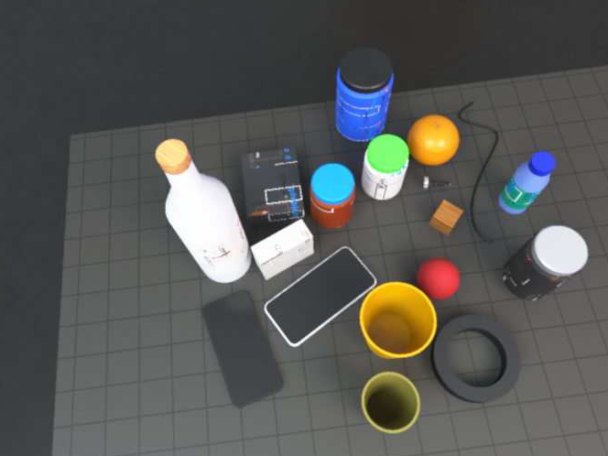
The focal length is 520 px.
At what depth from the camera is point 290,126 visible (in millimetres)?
853

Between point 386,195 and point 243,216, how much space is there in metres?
0.22

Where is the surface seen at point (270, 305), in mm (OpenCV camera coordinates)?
(-47, 108, 731)

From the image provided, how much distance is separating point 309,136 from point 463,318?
0.37 metres

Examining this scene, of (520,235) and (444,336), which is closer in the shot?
(444,336)

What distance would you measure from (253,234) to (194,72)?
48.21 inches

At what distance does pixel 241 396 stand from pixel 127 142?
45.1 centimetres

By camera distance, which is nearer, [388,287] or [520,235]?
[388,287]

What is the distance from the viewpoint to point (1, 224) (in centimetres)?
162.5

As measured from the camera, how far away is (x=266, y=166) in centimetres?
77.8

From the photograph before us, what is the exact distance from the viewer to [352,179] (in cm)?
70.3

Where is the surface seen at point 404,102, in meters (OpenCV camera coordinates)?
(0.166, -0.209, 0.864)

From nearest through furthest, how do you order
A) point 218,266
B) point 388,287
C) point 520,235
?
point 388,287 → point 218,266 → point 520,235

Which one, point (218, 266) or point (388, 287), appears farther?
point (218, 266)

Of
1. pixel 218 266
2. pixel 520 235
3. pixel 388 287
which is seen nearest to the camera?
pixel 388 287

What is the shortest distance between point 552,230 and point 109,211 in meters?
0.63

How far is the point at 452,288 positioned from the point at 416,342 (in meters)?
0.09

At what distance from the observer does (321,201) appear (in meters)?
0.70

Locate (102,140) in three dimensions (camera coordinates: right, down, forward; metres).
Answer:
(-0.334, -0.145, 0.856)

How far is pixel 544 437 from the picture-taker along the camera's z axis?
26.08 inches

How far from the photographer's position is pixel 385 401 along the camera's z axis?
0.68 meters

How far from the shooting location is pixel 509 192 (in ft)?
2.45

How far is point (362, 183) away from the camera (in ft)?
2.61
